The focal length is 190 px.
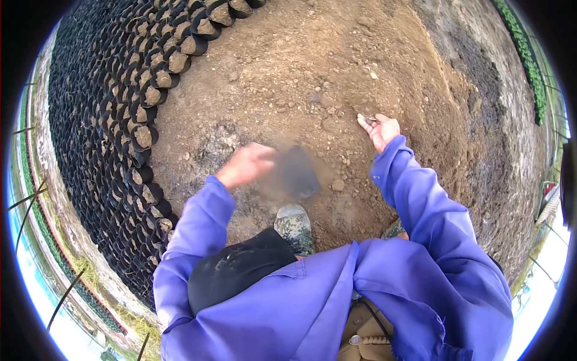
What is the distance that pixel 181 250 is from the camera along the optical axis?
28.2 centimetres

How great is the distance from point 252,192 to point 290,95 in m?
0.288

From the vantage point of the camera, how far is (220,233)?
33.2cm

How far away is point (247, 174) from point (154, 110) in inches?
16.12

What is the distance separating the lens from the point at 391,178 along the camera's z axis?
0.366 metres

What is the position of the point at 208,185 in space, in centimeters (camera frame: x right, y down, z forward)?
(-15.2, 0.0, 31.3)

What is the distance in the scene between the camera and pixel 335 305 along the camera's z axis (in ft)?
0.542

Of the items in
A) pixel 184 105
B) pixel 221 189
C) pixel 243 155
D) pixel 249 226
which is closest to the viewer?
pixel 221 189

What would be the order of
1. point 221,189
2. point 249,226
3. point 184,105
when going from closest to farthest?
point 221,189, point 184,105, point 249,226

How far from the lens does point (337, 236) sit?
57.0cm

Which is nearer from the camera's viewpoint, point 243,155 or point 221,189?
point 221,189

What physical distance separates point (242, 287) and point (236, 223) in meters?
0.406

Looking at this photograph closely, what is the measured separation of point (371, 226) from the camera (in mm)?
561

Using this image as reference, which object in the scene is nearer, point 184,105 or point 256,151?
point 256,151

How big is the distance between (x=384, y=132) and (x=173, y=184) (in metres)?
0.619

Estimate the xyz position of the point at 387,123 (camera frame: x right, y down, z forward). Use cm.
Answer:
(22.0, -14.2, 36.8)

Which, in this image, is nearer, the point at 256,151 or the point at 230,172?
the point at 230,172

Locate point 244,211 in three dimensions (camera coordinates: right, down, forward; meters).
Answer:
(-0.145, 0.080, 0.555)

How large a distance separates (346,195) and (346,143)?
6.47 inches

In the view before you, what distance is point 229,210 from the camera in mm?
352

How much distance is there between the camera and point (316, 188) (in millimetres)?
533

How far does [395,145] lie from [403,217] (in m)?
0.152

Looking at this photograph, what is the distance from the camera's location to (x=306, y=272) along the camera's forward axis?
8.09 inches
